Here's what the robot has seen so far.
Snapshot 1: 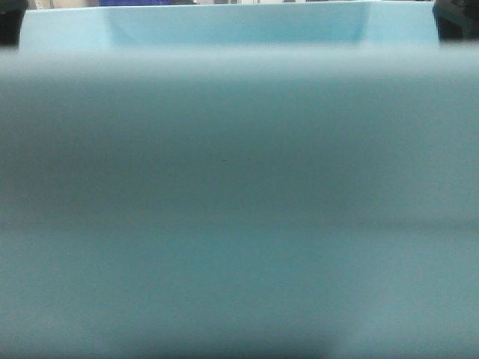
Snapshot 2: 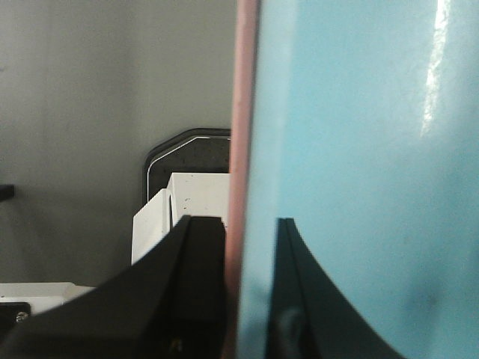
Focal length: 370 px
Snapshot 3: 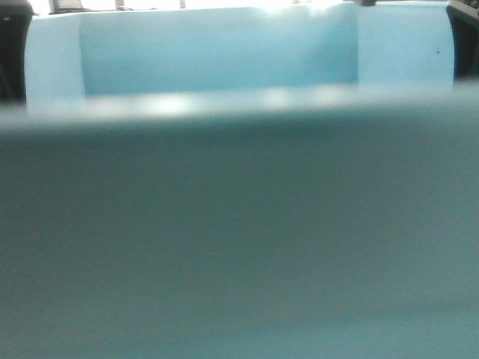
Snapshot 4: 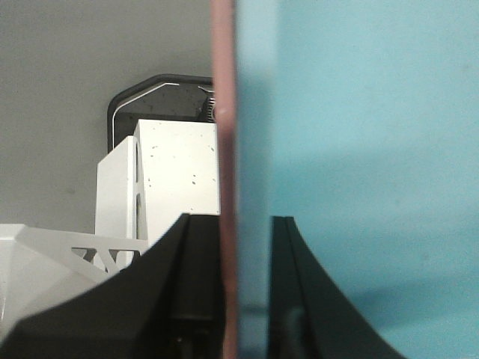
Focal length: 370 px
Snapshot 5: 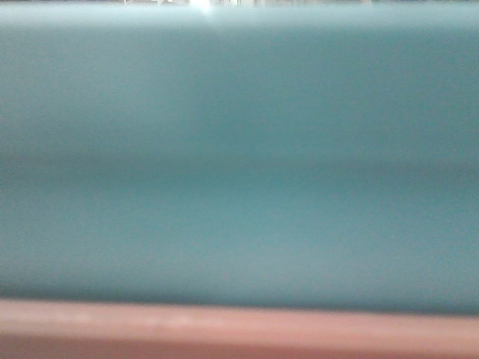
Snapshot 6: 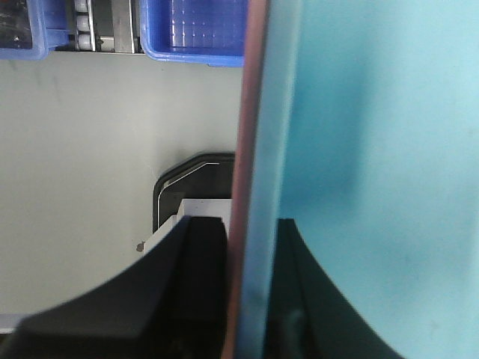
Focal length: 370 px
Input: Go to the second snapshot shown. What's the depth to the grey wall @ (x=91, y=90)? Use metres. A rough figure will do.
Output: 0.97 m
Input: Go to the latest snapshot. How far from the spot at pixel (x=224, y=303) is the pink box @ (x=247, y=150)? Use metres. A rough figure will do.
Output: 0.04 m
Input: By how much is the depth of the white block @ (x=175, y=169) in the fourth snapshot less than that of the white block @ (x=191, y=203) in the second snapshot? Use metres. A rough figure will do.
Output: 0.18 m
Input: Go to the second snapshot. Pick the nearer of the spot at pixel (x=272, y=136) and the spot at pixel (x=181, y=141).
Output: the spot at pixel (x=272, y=136)
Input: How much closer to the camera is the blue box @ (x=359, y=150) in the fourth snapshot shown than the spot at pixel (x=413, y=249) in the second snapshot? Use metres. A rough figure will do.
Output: 0.05 m
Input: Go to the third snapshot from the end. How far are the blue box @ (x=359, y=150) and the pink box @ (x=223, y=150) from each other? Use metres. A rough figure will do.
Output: 0.09 m
